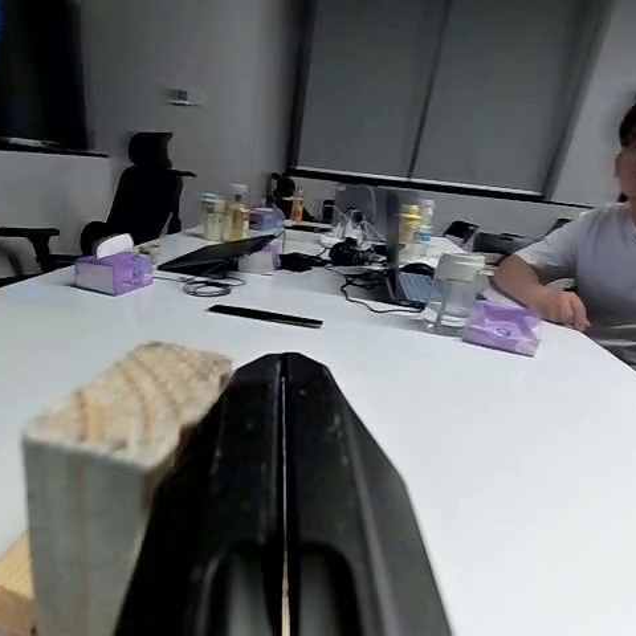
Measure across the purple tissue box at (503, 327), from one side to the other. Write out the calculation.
True size ~ 8.4 cm
Edges: (499, 349), (508, 306)
Size in pixels = sqrt((508 - 499)**2 + (349 - 306)**2) = 44 px
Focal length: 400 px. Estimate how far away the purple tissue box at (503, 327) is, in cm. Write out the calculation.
Depth = focal length * true size / size in pixels = 400 * 8.4 / 44 = 76.4 cm
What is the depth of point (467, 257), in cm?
72.4
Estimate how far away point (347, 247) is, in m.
1.185
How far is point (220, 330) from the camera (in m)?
0.668
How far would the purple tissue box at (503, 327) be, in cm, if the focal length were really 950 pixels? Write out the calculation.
Depth = focal length * true size / size in pixels = 950 * 8.4 / 44 = 181.4 cm
